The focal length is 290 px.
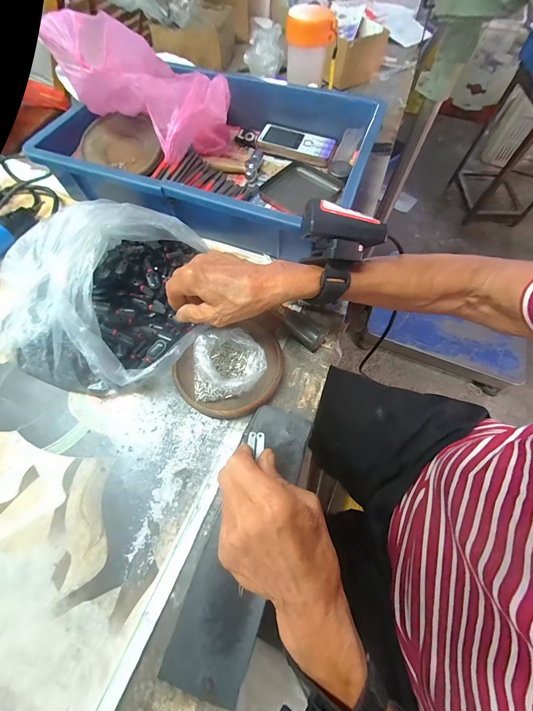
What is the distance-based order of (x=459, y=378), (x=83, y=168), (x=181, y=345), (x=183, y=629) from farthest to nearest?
1. (x=459, y=378)
2. (x=83, y=168)
3. (x=181, y=345)
4. (x=183, y=629)

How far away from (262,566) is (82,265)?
28.7cm

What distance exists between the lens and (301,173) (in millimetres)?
450

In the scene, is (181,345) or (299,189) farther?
(299,189)

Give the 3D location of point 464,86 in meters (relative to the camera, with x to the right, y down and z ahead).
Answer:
(1.079, -1.463, 1.558)

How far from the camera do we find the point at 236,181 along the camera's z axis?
17.89 inches

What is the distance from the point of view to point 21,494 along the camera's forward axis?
26.7cm

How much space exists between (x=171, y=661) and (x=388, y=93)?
878 mm

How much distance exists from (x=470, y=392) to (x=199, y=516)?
1.042 meters

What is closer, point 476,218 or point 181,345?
point 181,345

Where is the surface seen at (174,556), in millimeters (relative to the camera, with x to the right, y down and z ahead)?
(-79, 173, 246)

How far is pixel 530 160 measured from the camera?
139.4 cm

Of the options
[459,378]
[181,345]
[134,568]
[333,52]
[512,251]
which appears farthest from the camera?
[512,251]

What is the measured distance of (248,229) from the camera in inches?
13.83

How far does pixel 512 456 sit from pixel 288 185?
436 mm

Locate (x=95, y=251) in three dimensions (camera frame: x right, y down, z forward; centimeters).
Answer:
(-16.2, -9.8, 27.1)

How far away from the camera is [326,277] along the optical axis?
251mm

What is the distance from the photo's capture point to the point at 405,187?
1.523m

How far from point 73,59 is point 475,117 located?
224.1 cm

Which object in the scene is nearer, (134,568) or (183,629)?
(183,629)

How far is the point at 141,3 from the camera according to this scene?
1.674ft

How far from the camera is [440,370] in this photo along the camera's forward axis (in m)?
1.006

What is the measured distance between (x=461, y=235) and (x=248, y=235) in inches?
54.79
